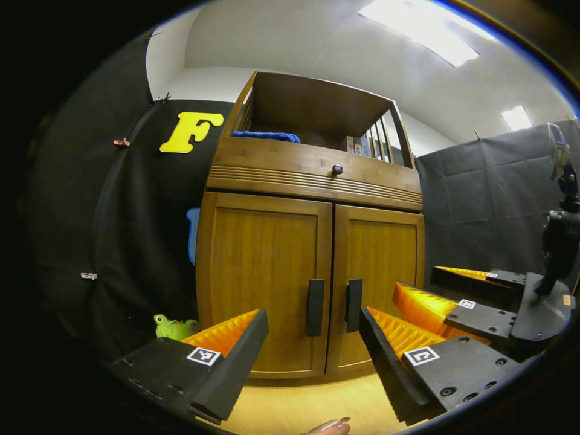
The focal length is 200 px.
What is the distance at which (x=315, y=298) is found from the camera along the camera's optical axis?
346 millimetres

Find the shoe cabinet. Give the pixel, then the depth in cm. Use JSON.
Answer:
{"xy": [313, 241], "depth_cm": 40.4}

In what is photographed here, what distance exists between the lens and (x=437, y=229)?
39.92 inches

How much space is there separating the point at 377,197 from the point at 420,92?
2.183 m

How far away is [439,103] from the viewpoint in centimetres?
136.7

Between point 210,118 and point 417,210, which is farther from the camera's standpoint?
point 210,118

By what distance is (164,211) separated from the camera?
728 mm

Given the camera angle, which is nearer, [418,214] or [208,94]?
[418,214]

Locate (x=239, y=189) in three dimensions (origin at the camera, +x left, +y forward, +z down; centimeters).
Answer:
(10.8, 39.7, -6.7)

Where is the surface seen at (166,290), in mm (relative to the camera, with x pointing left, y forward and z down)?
(556, 671, 354)

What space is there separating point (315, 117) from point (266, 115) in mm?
231

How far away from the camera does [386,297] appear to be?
405 millimetres

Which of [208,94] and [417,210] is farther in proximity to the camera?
[208,94]

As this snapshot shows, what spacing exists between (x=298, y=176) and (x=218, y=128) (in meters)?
0.740

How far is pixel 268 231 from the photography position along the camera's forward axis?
1.284ft

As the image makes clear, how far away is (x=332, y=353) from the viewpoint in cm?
35.5

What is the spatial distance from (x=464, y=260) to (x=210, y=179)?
133.1cm

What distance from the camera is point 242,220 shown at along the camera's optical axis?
1.267 ft
